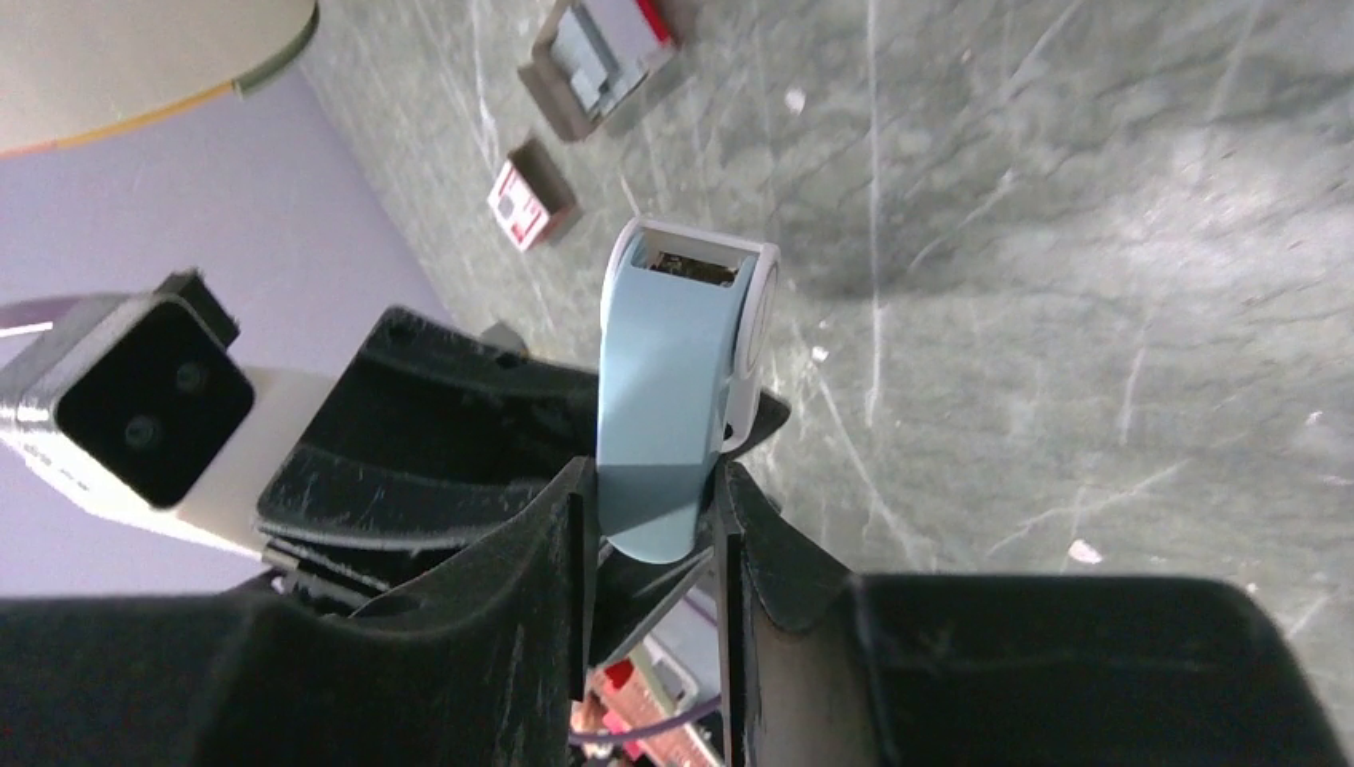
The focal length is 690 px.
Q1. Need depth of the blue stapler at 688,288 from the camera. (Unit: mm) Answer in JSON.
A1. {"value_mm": 117}

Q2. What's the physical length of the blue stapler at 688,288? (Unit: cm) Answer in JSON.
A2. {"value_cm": 7}

